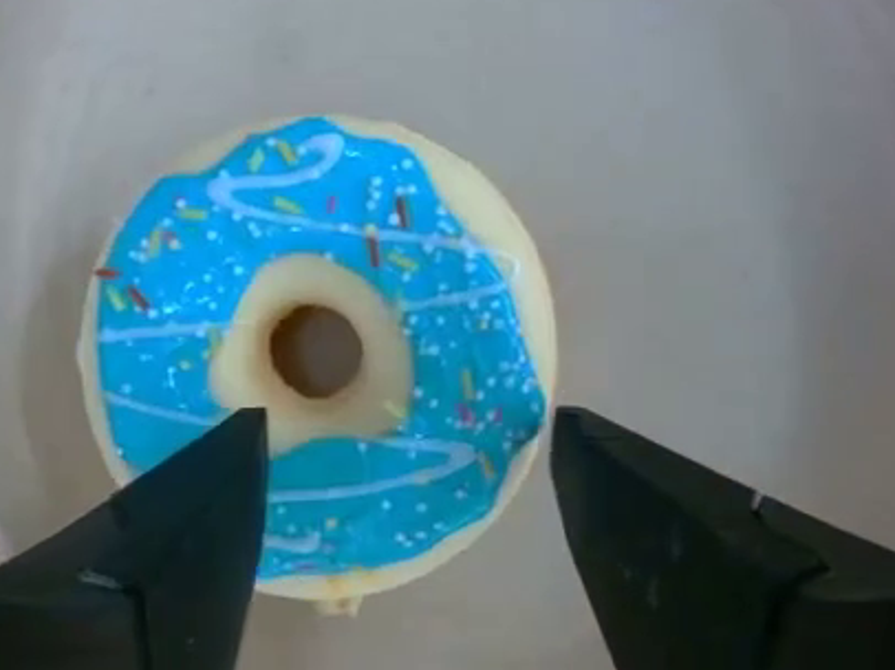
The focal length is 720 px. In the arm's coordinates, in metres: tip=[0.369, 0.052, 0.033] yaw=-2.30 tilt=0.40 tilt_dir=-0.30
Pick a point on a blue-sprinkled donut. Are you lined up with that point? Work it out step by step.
Blue-sprinkled donut: at (316, 351)
Spot straight below the gripper: (429, 449)
Error right in the image ≈ -0.021 m
Error up in the image ≈ 0.015 m
Image right, in the arm's axes = (cos(yaw), sin(yaw)) = (cos(-2.30), sin(-2.30)) = (-0.666, -0.746)
Image up, in the arm's axes = (-sin(yaw), cos(yaw)) = (0.746, -0.666)
Move = error right × image right + error up × image up = -0.021 × (-0.666, -0.746) + 0.015 × (0.746, -0.666) = (0.025, 0.006) m
Goal = tip + move = (0.369, 0.052) + (0.025, 0.006) = (0.394, 0.058) m
Distance to move = √(0.025² + 0.006²) = 0.026 m
Lined up (within 0.02 m)? 0.026 ≥ 0.02, so no
